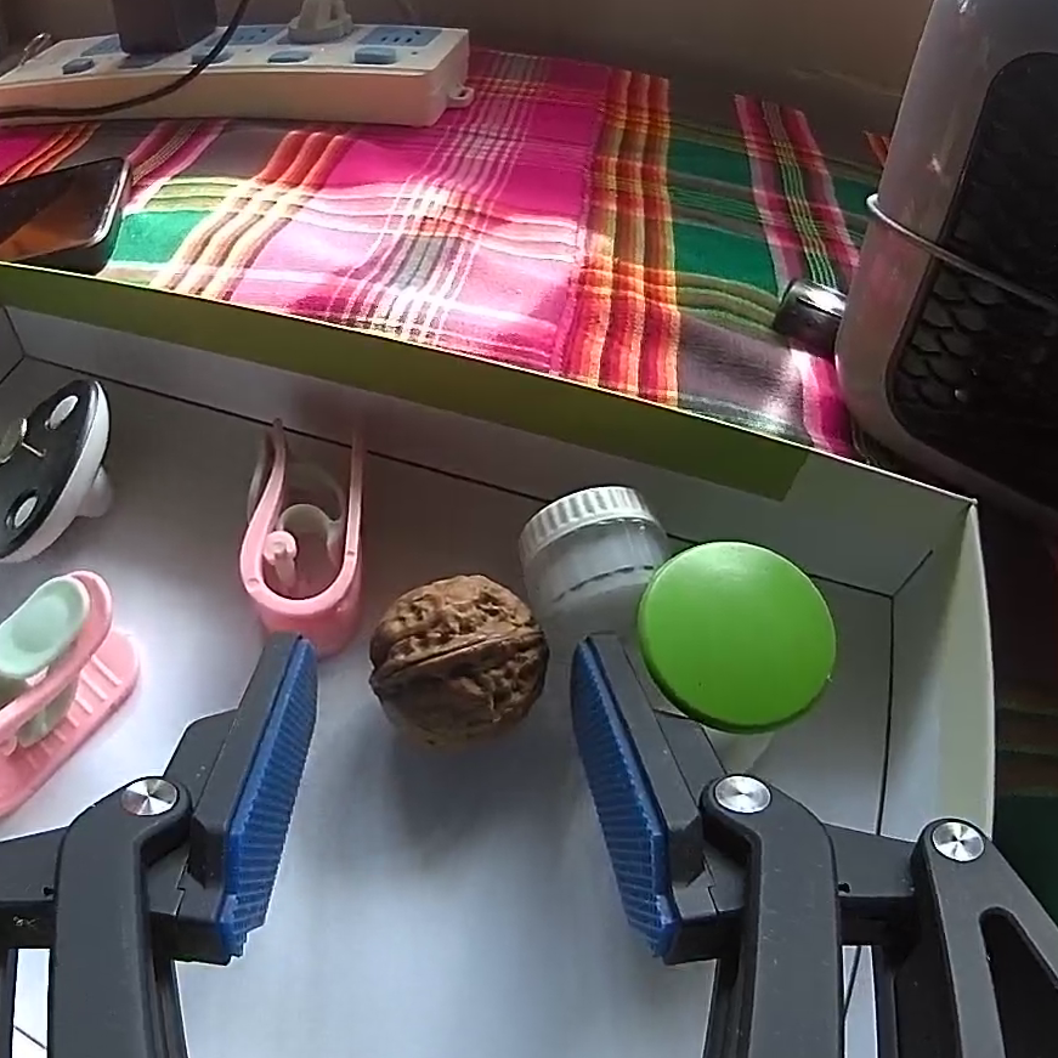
Q: In this image, would the brown walnut be right or left of the green lid?
A: left
Q: Quick check: is the brown walnut less than 4 centimeters wide?
A: yes
Q: The location of the small white-capped jar at column 589, row 544: how do I move the green lid at column 735, row 635 there, using the camera's left/right, up/down and forward/back? In cm, please. A rough figure will do. Use signs: + is right and down and forward.
A: [-2, -1, 2]
